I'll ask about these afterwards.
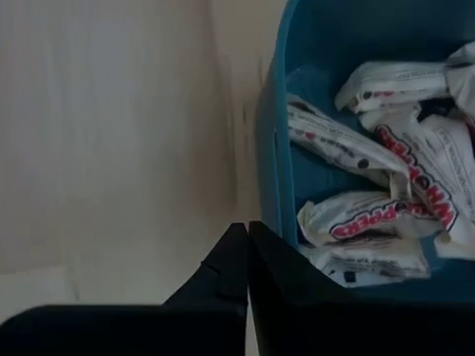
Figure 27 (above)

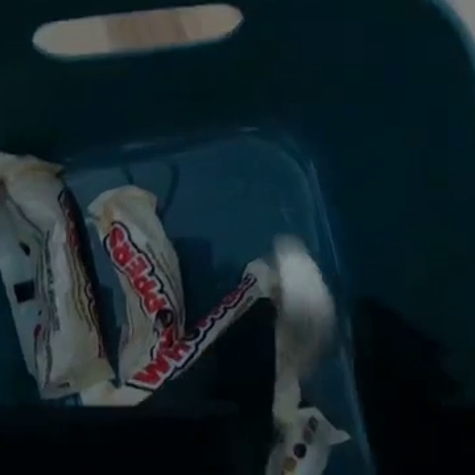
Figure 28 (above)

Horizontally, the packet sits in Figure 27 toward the right.
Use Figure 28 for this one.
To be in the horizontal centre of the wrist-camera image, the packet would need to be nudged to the right.
